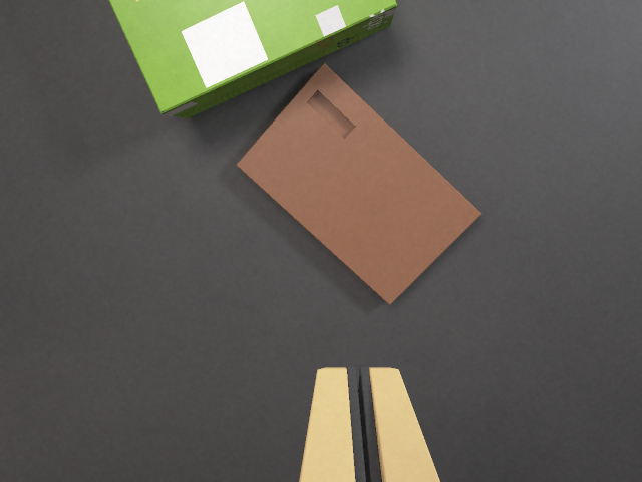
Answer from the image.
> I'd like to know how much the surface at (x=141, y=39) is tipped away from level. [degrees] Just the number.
0
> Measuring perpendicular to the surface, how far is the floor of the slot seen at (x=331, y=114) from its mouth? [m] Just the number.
0.003
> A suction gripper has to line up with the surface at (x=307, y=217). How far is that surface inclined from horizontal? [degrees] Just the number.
0
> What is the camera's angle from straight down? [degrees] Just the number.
11
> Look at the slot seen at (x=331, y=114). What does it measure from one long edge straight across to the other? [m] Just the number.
0.009
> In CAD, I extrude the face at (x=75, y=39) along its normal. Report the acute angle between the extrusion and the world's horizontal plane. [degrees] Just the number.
90
